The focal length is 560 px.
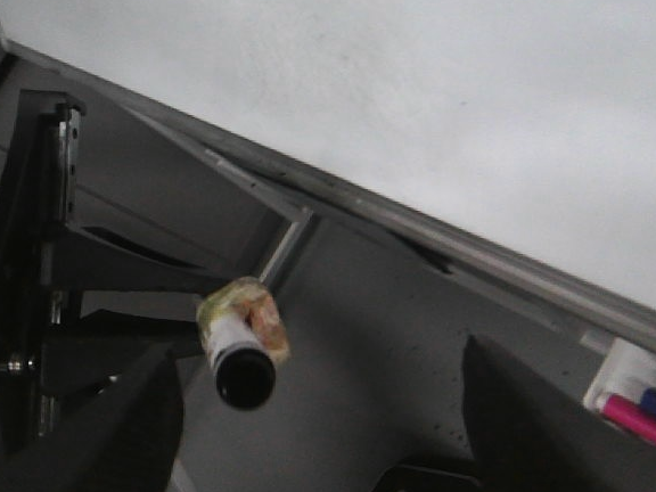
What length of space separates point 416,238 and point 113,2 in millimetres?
352

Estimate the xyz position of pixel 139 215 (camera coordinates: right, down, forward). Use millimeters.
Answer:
(-371, -60, 1093)

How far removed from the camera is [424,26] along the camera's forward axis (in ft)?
0.812

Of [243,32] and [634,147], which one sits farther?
[243,32]

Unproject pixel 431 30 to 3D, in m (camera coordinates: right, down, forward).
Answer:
(0.046, -0.095, 0.246)

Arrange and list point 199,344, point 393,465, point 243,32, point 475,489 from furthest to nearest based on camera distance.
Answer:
point 393,465 > point 475,489 > point 243,32 > point 199,344

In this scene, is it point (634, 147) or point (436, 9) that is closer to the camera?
point (634, 147)

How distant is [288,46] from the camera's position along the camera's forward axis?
1.053 ft

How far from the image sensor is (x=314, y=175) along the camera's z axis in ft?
1.160

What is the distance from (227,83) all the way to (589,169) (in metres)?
0.257

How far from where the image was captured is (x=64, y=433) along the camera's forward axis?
8.0 centimetres

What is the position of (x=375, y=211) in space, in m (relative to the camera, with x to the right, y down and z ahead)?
(0.027, -0.020, 0.322)

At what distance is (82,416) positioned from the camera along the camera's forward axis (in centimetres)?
8.5

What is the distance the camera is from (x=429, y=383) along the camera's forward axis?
3.561 feet

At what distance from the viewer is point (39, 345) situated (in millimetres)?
196

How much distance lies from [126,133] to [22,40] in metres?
0.307

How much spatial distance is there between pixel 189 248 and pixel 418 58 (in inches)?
39.74

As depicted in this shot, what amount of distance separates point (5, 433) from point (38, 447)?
146 millimetres

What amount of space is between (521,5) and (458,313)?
3.042ft

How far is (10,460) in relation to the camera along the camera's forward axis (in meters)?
0.075

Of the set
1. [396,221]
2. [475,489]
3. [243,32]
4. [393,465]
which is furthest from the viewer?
[393,465]

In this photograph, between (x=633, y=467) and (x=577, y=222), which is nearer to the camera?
(x=633, y=467)

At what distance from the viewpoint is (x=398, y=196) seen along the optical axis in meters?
0.307
